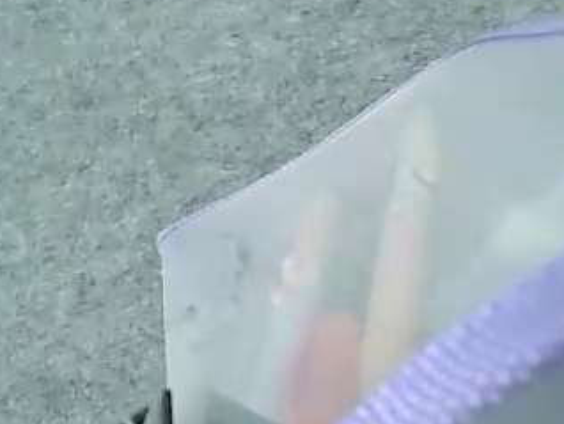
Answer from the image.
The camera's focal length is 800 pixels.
Q1. How far away from the viewer does point x=329, y=29 sit? Use mm. No need to be exact.
A1. 370

Q2. point x=139, y=266 further than 800 millimetres from cam
Yes or no?
A2. no

Q3. Point x=66, y=185 is less than 900 millimetres from camera, true? Yes or no?
A3. yes

Q4. Camera-to-point x=31, y=291 range? Use mm. No need to be exact.
A4. 347

Q5. Report the depth value at point x=185, y=96. Use mm. No need to be exact.
A5. 374

